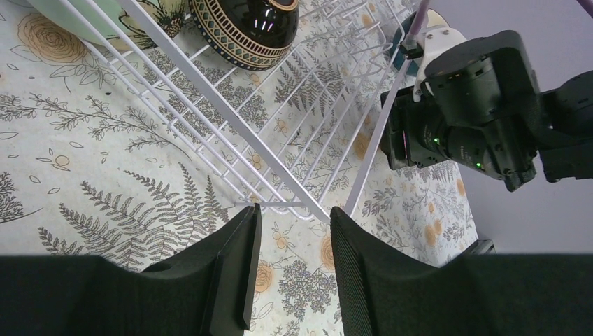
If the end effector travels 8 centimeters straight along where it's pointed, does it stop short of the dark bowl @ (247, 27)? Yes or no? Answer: yes
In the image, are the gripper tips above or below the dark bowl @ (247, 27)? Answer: In the image, the gripper tips are below the dark bowl @ (247, 27).
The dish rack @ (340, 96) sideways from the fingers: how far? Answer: Around 6.4 centimeters to the right.
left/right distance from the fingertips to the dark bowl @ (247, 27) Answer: It comes to 4.2 centimeters to the left.
